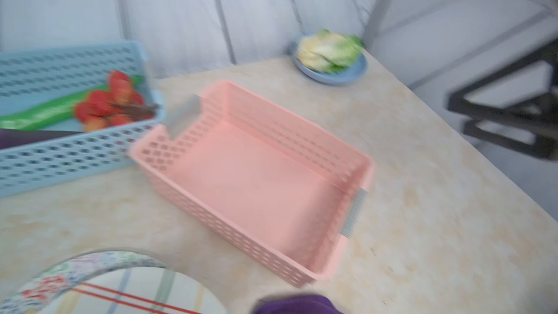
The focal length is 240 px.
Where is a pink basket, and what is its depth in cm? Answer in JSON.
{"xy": [270, 180], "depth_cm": 40.2}
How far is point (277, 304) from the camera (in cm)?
29.4
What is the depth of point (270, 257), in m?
0.281
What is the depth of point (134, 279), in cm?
28.0
